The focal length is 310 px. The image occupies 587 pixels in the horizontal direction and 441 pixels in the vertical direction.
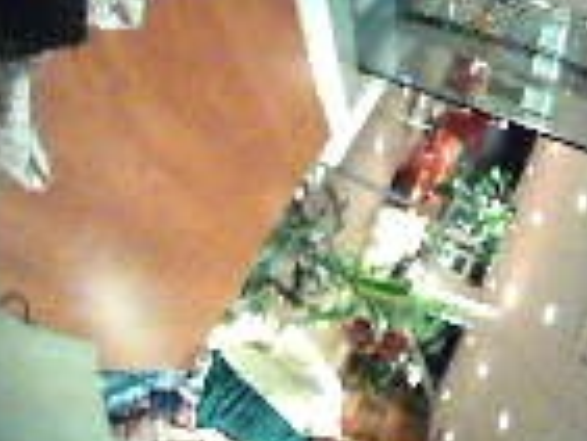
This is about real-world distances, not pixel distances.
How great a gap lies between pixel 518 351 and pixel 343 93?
486.0 centimetres

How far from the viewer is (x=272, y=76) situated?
0.472 m

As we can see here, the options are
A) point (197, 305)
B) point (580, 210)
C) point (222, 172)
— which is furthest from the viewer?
point (580, 210)

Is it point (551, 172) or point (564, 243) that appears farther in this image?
point (551, 172)

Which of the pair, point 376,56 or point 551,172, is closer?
point 376,56

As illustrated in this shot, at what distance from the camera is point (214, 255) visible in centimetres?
58.8

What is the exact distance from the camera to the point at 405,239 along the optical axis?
4.414m

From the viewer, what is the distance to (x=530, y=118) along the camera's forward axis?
85.4 centimetres

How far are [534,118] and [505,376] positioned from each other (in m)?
4.886

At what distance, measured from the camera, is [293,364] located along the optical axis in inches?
44.24

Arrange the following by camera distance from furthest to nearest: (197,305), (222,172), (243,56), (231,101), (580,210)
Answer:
(580,210) → (197,305) → (222,172) → (231,101) → (243,56)

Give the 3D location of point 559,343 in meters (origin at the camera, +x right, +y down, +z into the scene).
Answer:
(3.282, 2.042, 3.344)

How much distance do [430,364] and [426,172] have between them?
14.248ft

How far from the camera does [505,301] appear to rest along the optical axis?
14.541ft

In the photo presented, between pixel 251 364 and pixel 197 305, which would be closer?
pixel 197 305

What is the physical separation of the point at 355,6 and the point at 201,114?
2.747 ft

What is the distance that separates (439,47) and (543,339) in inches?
183.77

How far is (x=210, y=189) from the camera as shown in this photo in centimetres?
49.8

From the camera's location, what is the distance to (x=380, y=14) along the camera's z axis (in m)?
0.876

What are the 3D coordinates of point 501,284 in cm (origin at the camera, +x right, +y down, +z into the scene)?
(324.1, 130.8, 458.0)

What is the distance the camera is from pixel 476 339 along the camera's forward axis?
16.145 ft

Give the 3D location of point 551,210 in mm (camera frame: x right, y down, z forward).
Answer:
(3880, 135, 3852)

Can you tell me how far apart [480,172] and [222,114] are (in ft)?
16.829
